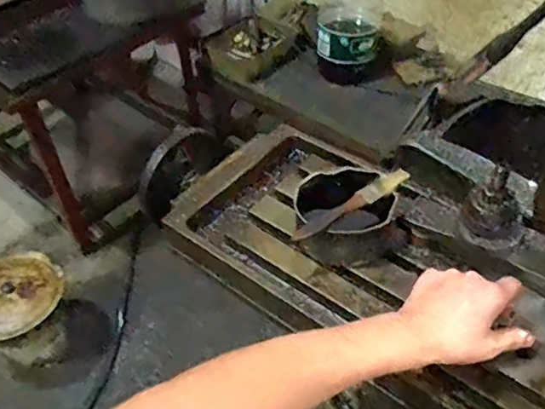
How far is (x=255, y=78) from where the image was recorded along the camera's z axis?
1.71 metres

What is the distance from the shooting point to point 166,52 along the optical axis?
103.64 inches

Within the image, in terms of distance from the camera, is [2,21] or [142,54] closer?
[2,21]

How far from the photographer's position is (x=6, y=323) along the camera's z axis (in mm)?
1292

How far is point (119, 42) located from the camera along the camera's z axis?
161.4cm

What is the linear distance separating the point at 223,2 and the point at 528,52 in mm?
1176

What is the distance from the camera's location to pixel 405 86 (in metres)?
1.62

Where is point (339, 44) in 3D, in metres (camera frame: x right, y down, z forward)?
(0.184, -0.439, 1.534)

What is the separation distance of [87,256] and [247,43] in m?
0.88

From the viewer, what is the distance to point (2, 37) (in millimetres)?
1486

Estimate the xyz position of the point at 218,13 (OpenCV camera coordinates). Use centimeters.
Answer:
(-22.2, -78.5, 227.7)

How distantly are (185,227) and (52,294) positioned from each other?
804 millimetres

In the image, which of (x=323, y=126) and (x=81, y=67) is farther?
(x=323, y=126)

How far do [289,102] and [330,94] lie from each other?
0.429ft

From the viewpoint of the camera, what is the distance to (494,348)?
0.47 m

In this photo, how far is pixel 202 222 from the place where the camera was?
27.35 inches

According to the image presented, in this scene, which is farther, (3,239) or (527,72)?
(3,239)

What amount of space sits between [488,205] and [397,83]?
1.16m

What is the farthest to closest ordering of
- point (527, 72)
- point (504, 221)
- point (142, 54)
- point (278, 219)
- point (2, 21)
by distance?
point (142, 54) > point (527, 72) > point (2, 21) > point (278, 219) > point (504, 221)

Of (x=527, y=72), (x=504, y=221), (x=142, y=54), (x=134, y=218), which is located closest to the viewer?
(x=504, y=221)

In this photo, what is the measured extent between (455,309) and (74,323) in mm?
1275

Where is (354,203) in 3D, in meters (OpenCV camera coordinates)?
(0.087, -0.001, 0.593)

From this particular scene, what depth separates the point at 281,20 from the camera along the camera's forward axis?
73.04 inches
